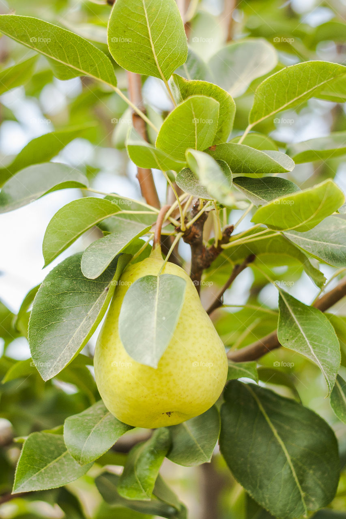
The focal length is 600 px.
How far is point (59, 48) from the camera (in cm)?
34.5
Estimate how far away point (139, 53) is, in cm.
32.1
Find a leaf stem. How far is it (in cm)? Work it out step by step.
Position in the image: (177, 200)
Edges: (165, 171), (184, 230)
Size in the image = √((184 − 165)² + (230 − 171)²) = 62 px
Physical size ≈ 3.5 cm
Depth = focal length × physical size ÷ size in the image = 600 × 3.5 ÷ 62 = 33.9 cm
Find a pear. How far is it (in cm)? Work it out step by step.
Position in the image: (175, 368)
Edges: (156, 427), (167, 263)
Size in the image = √((167 − 156)² + (427 − 263)²) = 164 px
Physical size ≈ 8.2 cm
Depth = focal length × physical size ÷ size in the image = 600 × 8.2 ÷ 164 = 30.0 cm
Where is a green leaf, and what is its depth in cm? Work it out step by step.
Position in the image: (68, 312)
Edges: (37, 367), (122, 254)
Size in the image = √((122 − 37)² + (367 − 254)²) = 141 px
Physical size ≈ 7.4 cm
Depth = focal length × physical size ÷ size in the image = 600 × 7.4 ÷ 141 = 31.5 cm
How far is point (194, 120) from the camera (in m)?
0.285
